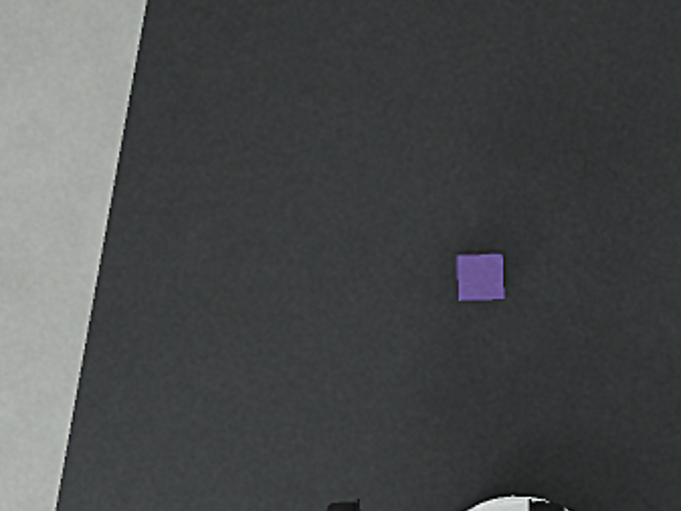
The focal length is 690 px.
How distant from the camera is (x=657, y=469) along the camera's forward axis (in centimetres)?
43.8

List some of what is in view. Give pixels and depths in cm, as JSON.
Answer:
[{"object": "cube", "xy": [479, 275], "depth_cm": 42.0}]

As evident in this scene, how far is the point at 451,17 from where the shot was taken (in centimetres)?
44.2

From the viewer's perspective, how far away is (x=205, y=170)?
0.466 metres

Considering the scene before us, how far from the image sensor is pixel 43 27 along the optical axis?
1182 mm

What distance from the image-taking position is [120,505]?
1.581ft

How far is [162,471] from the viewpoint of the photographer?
18.80 inches

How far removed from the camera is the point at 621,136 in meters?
0.432

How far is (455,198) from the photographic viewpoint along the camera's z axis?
0.447 metres
